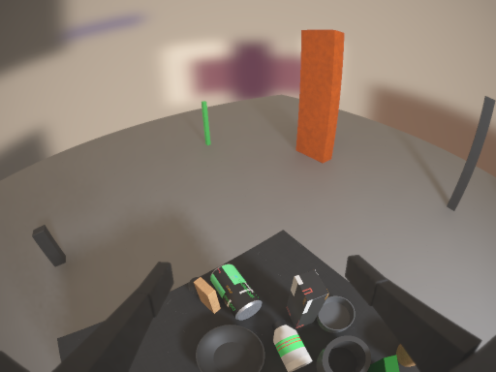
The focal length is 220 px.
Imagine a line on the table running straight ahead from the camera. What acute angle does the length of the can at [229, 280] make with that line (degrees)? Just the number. 32
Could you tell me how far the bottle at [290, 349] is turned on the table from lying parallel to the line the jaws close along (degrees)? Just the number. 72
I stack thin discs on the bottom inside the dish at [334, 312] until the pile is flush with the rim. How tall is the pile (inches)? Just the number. 1
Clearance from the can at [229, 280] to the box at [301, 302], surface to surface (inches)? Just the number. 2
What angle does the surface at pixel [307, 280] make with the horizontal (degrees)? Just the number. 0
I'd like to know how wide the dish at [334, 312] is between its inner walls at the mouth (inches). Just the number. 3
